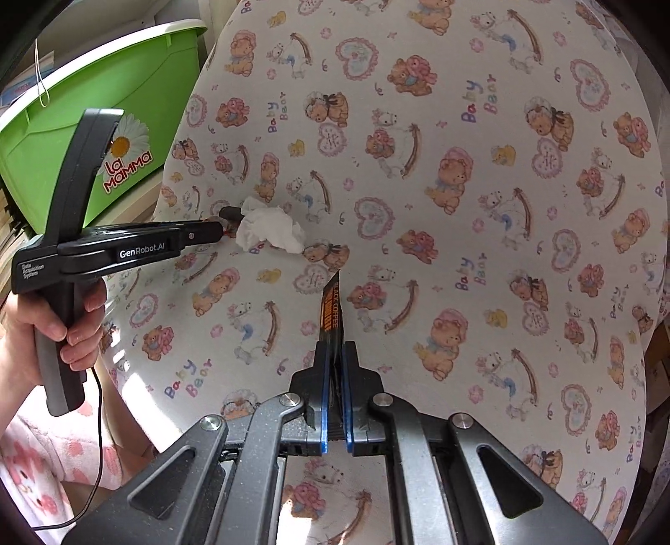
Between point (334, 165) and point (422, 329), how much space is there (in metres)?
0.143

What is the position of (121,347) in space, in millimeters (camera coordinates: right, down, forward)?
(-177, 53, 153)

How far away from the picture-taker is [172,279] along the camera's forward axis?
199mm

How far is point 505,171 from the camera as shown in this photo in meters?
0.136

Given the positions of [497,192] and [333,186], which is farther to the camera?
[333,186]

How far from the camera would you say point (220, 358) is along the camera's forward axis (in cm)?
14.7

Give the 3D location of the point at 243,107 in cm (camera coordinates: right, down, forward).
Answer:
(-8.6, -16.4, 18.9)

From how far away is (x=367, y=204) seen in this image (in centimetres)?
20.1

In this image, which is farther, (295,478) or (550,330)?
(550,330)

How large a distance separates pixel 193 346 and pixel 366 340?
11.6cm

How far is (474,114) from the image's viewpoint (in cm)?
12.3

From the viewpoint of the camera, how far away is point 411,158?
162 millimetres

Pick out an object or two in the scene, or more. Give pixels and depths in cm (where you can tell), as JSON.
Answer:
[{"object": "tissue", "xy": [268, 230], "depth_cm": 20.0}, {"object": "green plastic bin", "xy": [59, 140]}, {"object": "black coffee sachet", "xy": [331, 312], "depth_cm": 13.7}]

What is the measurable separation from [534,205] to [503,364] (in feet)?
0.375

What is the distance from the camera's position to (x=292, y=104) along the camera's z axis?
177mm

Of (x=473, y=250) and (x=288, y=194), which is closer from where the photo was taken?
(x=473, y=250)

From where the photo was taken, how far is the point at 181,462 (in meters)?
0.048

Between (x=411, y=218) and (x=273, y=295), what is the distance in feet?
0.389
